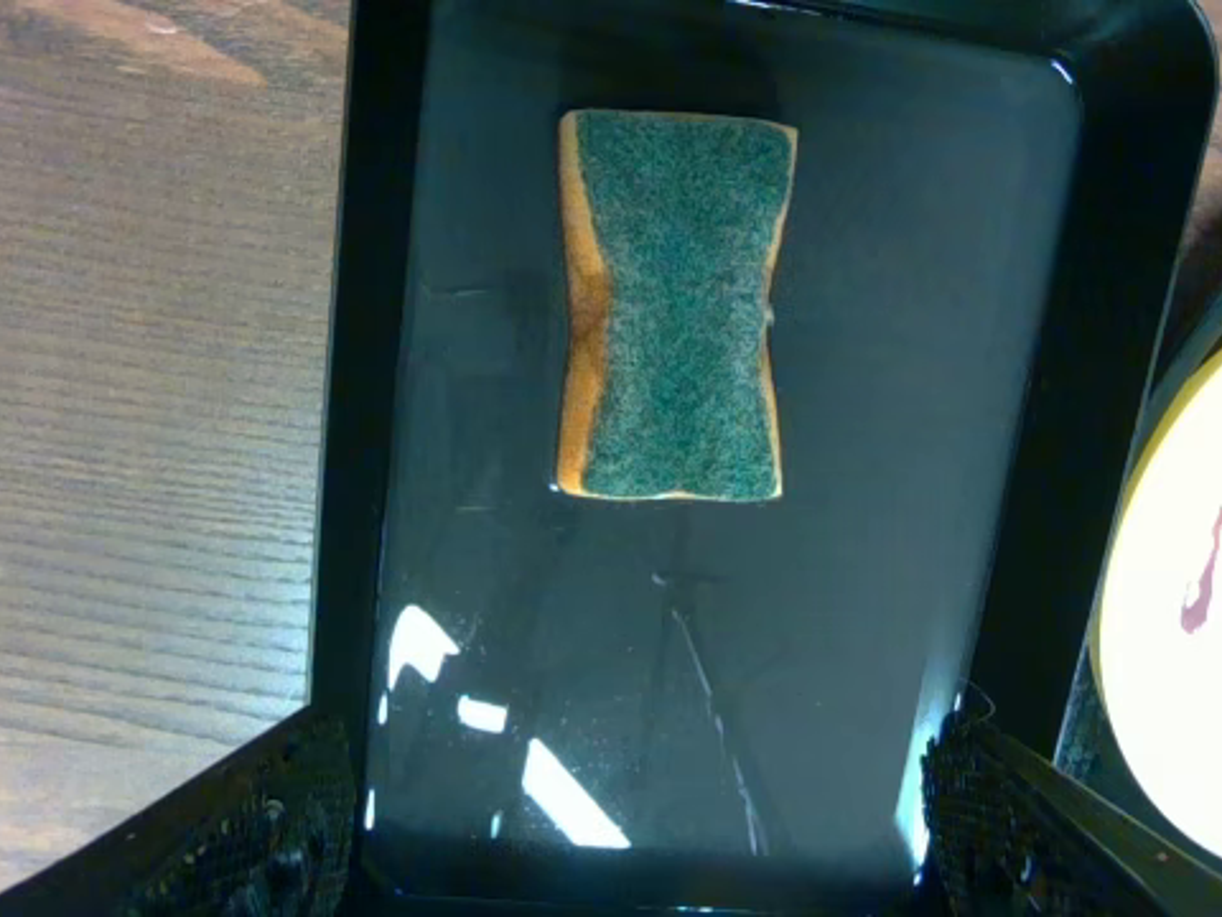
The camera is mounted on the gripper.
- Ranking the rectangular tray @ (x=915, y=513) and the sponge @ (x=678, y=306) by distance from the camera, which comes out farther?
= rectangular tray
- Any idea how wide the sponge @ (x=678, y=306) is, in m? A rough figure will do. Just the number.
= 0.05
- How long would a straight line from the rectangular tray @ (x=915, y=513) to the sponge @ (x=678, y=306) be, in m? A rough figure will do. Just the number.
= 0.10
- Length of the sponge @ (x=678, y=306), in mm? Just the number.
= 88
